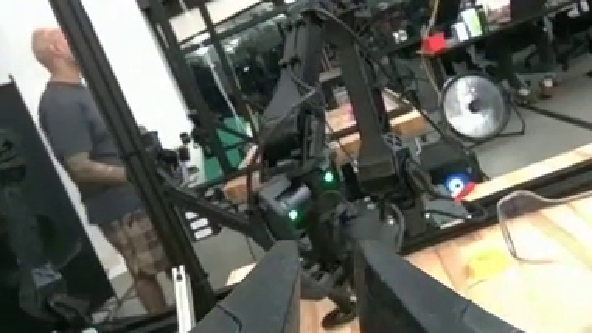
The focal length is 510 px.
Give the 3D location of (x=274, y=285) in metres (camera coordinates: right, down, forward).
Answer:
(-0.004, 0.020, 0.083)

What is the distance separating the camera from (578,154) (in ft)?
2.90

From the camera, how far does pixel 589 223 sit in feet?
2.16

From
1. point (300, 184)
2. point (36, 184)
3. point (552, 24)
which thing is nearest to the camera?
point (300, 184)

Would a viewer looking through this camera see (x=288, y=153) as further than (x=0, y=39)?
No

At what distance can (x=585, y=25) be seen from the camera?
466.8 centimetres

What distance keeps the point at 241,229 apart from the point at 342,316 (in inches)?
8.18

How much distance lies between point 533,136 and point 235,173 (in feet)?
8.70

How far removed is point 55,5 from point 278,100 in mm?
369

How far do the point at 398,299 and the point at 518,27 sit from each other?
15.364 ft

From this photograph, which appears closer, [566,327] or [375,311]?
[375,311]

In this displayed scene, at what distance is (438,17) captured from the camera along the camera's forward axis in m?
4.46

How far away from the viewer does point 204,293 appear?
32.19 inches

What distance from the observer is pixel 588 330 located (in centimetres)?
47.9

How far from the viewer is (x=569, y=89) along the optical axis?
4.57 m

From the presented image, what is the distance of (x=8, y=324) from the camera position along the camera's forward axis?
2.83 metres

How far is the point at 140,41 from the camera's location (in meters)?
4.04

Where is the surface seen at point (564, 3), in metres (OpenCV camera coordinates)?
(2.263, -1.364, 4.286)

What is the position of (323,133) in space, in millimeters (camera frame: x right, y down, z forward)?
(33, -39, 605)

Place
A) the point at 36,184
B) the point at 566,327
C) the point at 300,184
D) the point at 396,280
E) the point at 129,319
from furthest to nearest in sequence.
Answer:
the point at 36,184, the point at 129,319, the point at 300,184, the point at 566,327, the point at 396,280

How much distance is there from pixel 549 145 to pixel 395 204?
10.313ft

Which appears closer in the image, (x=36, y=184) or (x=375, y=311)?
(x=375, y=311)

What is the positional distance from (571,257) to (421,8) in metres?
4.25
